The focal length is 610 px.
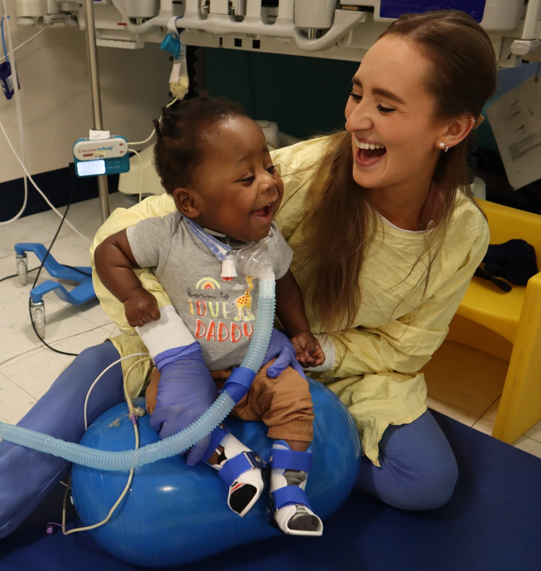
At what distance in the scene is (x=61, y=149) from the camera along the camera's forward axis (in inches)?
106

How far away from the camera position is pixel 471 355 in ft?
6.17

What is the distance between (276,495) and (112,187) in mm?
2309

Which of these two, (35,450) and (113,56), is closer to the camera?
(35,450)

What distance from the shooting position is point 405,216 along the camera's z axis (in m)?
1.23

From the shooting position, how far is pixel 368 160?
1.12 meters

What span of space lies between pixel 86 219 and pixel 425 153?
189 cm

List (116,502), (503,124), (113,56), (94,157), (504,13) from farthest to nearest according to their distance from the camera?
(113,56), (503,124), (94,157), (504,13), (116,502)

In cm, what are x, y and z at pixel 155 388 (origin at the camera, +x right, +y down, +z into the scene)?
(-21, 19, 110)

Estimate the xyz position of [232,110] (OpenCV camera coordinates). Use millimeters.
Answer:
(-65, -297, 1042)

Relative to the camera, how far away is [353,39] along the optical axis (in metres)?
1.61

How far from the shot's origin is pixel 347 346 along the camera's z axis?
4.33 feet

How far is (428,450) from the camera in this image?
1.24 m

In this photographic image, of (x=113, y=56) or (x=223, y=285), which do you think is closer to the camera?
(x=223, y=285)

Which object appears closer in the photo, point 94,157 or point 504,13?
point 504,13

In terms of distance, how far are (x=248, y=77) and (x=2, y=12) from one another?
3.53 feet

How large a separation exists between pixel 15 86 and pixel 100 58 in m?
0.49

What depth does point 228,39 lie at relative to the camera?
198 centimetres

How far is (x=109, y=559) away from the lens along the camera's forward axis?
3.64 ft

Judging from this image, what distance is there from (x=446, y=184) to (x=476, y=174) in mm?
955

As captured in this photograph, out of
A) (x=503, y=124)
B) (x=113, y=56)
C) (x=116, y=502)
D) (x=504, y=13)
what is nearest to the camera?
(x=116, y=502)

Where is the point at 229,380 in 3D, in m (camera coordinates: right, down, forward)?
(-0.07, 0.15, 1.00)

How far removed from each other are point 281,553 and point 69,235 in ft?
5.75
